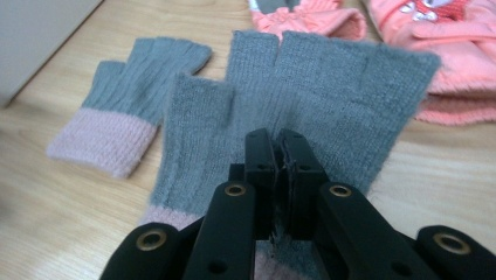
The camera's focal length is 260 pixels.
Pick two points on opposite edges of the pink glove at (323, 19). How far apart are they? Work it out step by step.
Real size ≈ 10.1 cm
Edges: (253, 19), (364, 19)
Size in pixels = 364 - 253 = 111 px
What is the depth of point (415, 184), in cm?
18.5
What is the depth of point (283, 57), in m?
0.117
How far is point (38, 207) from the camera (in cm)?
20.9
